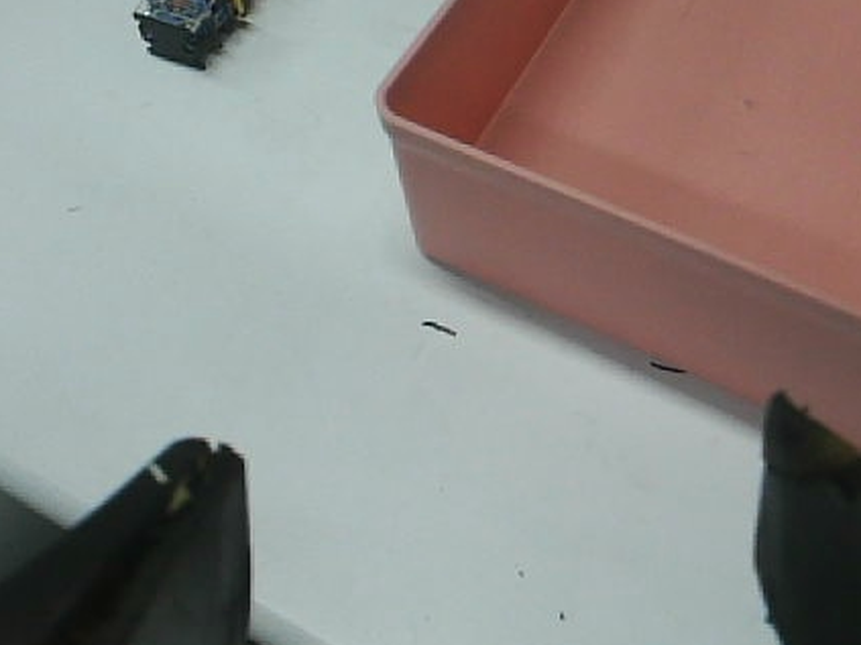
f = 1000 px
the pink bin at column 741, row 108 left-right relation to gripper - Right
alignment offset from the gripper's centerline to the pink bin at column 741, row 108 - Right: 12.6 cm, down: 4.8 cm
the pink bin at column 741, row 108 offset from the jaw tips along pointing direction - 39.1 cm
